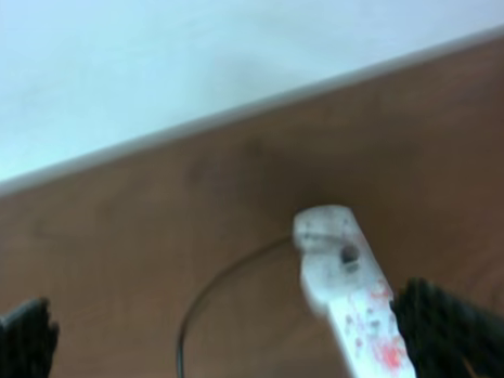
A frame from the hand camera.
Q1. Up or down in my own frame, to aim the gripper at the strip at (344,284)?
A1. down

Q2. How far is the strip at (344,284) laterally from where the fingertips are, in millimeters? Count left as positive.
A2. -124

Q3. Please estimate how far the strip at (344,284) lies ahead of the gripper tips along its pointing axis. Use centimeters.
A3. 19.5

